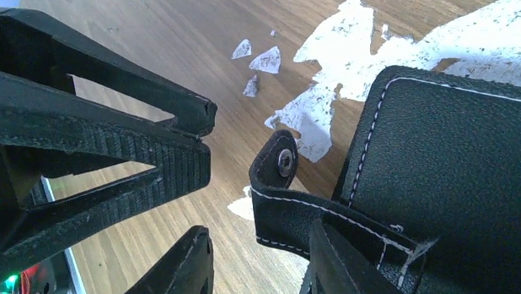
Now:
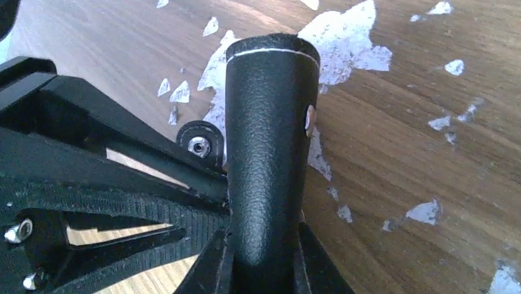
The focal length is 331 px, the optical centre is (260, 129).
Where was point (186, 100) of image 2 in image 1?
[274, 71]
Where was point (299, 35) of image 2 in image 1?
[470, 18]
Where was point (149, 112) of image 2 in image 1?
[216, 76]
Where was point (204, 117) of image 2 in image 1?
[298, 97]
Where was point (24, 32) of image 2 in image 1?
out of view
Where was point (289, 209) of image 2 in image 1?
moved
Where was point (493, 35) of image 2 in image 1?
out of view
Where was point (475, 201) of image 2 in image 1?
out of view
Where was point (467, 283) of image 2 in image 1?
out of view
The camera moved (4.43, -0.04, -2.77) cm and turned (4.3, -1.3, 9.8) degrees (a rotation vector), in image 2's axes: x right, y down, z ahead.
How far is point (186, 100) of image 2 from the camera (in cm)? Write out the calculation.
In image 1: (274, 71)
Lens distortion: small
Corrected for the turn = (274, 71) rotated by (-4.3, 1.3, -9.8) degrees = (273, 94)
Shift in x = 273 - 186 = 87 px
Pixels from centre = 273 - 260 = 13 px
Depth = (focal length * move right - pixels from centre * move ahead) / shift = (331 * 4.43 - 13 * (-2.77)) / 87 = (1466.33 - (-36.01)) / 87 = 1502.34 / 87 = 17.3 cm
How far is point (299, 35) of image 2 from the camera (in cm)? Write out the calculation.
In image 1: (470, 18)
Lens distortion: small
Corrected for the turn = (470, 18) rotated by (-4.3, 1.3, -9.8) degrees = (455, 10)
Shift in x = 455 - 299 = 156 px
Pixels from centre = 455 - 260 = 195 px
Depth = (focal length * move right - pixels from centre * move ahead) / shift = (331 * 4.43 - 195 * (-2.77)) / 156 = (1466.33 - (-540.15)) / 156 = 2006.48 / 156 = 12.9 cm
